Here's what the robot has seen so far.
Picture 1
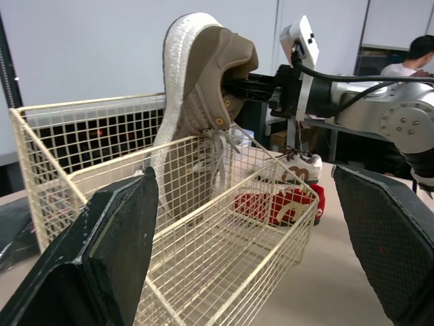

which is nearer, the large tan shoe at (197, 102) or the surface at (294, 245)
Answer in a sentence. It looks like the large tan shoe at (197, 102) is nearer.
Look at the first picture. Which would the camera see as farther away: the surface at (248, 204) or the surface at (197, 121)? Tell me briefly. That's the surface at (248, 204).
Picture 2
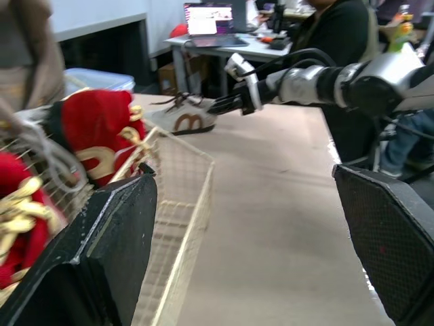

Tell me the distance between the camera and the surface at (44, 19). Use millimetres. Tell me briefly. It's about 204 millimetres away.
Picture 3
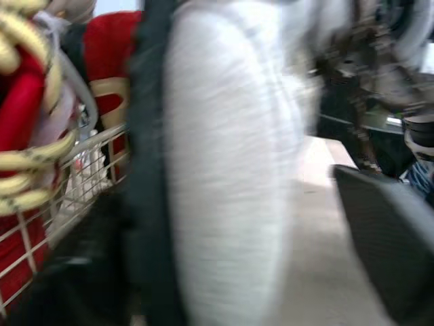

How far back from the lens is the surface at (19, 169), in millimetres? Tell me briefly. 71 millimetres, roughly.
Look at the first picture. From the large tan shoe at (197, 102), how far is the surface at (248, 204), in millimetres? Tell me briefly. approx 234 millimetres
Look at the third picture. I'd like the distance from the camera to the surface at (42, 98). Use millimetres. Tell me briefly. Somewhere near 77 millimetres.
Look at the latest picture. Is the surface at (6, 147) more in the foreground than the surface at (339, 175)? yes
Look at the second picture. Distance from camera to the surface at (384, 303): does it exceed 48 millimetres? yes
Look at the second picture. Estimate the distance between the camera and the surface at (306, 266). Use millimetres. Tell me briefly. Somewhere near 310 millimetres.
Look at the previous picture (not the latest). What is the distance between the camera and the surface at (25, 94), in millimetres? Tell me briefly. Somewhere near 211 millimetres.
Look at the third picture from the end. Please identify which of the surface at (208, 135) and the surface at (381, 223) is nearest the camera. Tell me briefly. the surface at (381, 223)
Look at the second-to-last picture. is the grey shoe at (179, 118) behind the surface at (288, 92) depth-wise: yes
